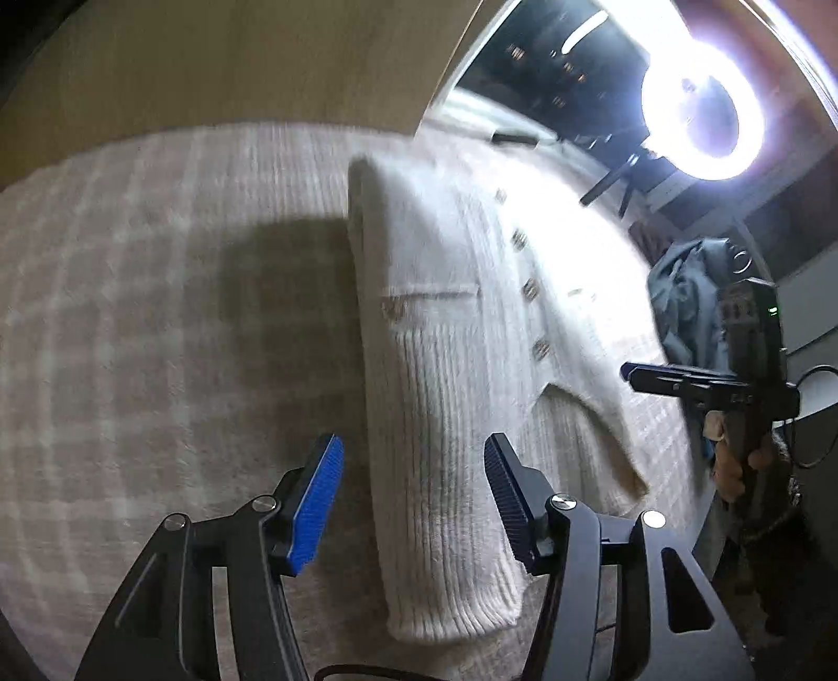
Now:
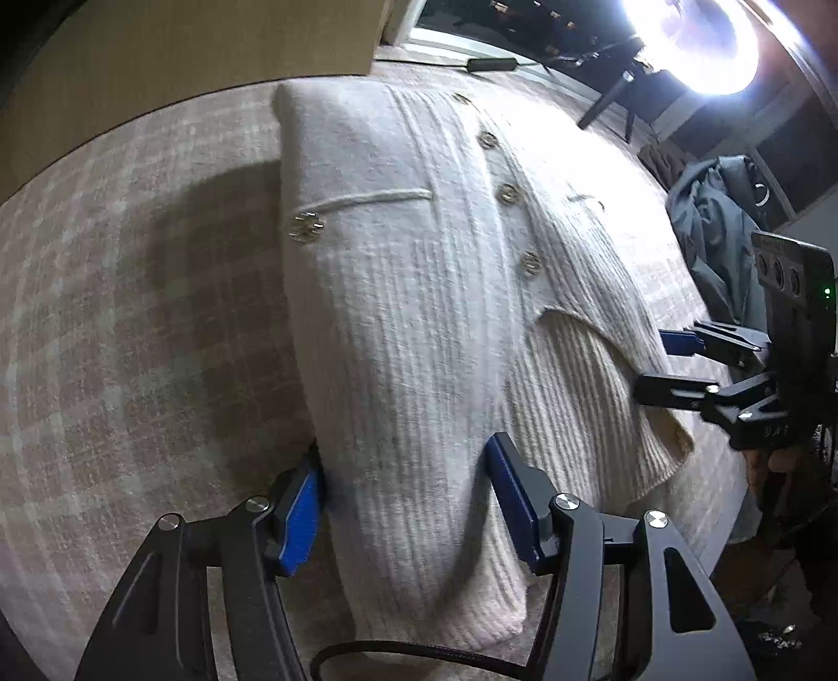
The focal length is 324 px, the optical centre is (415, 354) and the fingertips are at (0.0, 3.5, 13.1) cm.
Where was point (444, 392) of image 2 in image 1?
[476, 441]
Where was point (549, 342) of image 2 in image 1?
[547, 408]
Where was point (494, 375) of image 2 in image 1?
[510, 430]
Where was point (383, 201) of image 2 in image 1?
[446, 294]
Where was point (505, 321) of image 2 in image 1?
[520, 391]
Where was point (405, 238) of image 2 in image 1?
[460, 324]
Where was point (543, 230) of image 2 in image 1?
[552, 320]
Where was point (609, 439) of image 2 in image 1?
[581, 483]
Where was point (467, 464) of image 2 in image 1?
[487, 493]
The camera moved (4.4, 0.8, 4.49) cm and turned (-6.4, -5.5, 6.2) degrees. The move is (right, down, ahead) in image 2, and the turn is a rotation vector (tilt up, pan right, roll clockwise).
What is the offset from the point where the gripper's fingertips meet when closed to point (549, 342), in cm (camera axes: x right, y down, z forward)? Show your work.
Same point in image 1: (547, 408)
Lens distortion: too large to triangulate
Depth ≈ 14.7 cm
Right of the camera ≈ 6.5 cm
Down from the camera ≈ -0.6 cm
From the fingertips = (right, down, depth) − fingertips = (6.5, -0.6, 14.7) − (0.0, 3.5, 13.1) = (6.5, -4.1, 1.6) cm
Between the fingers? no
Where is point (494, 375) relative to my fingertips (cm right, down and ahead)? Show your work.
Same point in image 1: (510, 430)
Lens distortion: too large to triangulate
Depth ≈ 12.7 cm
Right of the camera = (x − centre x) × depth ÷ focal length = (494 − 415) × 12.7 ÷ 324 = 3.1 cm
Down from the camera = (y − centre y) × depth ÷ focal length = (375 − 354) × 12.7 ÷ 324 = 0.8 cm
From the fingertips = (right, down, depth) − fingertips = (3.1, 0.8, 12.7) − (0.0, 3.5, 13.1) = (3.1, -2.7, -0.4) cm
Between the fingers? no
